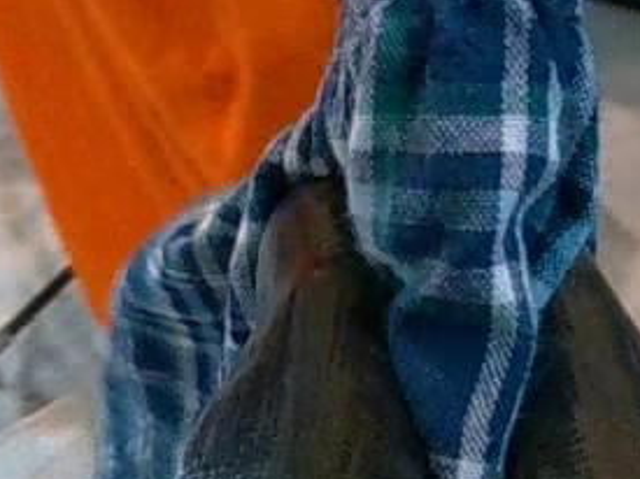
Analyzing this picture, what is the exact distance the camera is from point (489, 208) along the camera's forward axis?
6.3 cm

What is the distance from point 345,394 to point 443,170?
0.054 ft

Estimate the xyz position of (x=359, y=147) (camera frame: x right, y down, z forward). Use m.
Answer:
(0.003, -0.007, 0.068)

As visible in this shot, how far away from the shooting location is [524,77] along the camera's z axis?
6.4 cm

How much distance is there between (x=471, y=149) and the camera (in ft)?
0.209

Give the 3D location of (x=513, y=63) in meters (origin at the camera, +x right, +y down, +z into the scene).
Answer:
(0.013, -0.012, 0.064)

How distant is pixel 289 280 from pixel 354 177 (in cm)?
1.0

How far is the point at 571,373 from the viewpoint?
64mm

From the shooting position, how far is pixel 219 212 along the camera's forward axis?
0.125m

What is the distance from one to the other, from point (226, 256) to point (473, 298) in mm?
67

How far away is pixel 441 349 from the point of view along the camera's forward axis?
0.064 metres

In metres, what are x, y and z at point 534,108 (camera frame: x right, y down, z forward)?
(0.015, -0.009, 0.064)

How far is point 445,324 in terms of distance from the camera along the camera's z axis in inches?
2.53

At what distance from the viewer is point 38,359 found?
110.9cm

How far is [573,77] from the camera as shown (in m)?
0.065
